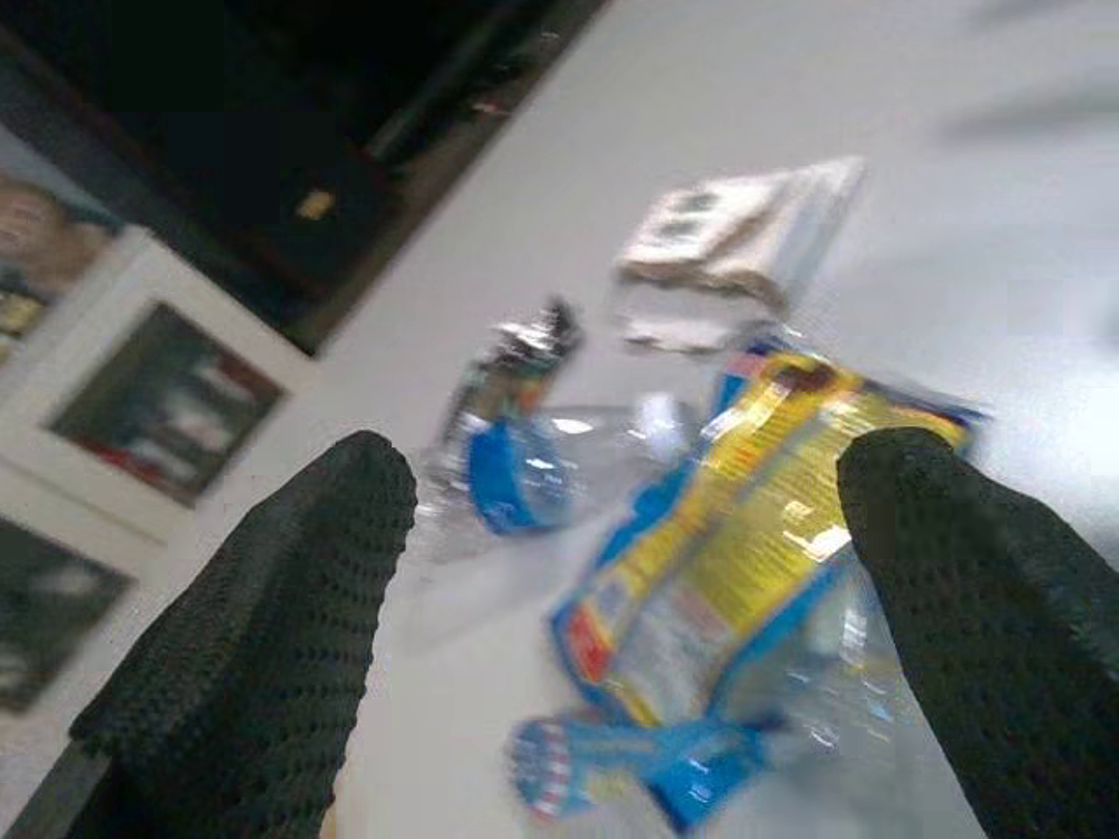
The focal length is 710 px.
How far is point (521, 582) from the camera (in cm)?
31.2
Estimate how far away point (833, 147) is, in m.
0.356
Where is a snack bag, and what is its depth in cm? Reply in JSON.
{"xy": [717, 586], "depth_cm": 20.3}
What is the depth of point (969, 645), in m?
0.069
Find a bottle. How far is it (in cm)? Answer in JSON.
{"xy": [542, 471], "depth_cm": 29.7}
